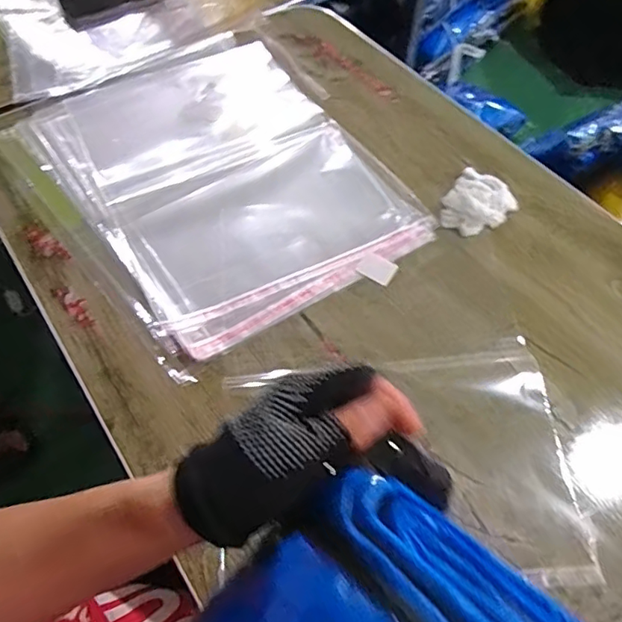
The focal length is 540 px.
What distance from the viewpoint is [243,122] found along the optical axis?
73.2 cm

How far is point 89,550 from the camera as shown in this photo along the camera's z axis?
289 millimetres

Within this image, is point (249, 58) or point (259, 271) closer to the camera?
point (259, 271)

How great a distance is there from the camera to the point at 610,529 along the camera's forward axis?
458mm

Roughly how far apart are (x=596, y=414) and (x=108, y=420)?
0.45m

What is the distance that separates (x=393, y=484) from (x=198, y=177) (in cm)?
49.7

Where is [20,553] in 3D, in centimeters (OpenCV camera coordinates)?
(-15.9, 13.3, 29.4)

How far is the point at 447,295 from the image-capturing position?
22.83 inches

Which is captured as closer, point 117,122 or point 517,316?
point 517,316

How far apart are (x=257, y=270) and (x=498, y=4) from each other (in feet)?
4.51

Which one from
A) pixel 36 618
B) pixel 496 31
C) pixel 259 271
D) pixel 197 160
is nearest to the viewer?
pixel 36 618

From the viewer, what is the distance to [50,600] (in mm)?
305

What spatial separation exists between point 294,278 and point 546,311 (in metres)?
0.27

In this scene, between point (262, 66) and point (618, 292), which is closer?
point (618, 292)

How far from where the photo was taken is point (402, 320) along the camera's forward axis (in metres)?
0.56

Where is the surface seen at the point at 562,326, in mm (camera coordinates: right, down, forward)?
(260, 15, 568)

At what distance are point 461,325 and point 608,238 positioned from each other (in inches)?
8.80

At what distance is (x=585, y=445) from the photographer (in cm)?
49.3

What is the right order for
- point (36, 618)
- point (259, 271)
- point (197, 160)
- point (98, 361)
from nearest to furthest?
point (36, 618)
point (98, 361)
point (259, 271)
point (197, 160)

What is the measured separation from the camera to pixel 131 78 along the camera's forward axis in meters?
0.77

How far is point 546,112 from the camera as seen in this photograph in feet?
5.52

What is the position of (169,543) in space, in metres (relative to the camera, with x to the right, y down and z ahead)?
(-0.074, 0.120, 0.281)

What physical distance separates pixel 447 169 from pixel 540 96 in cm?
125.2
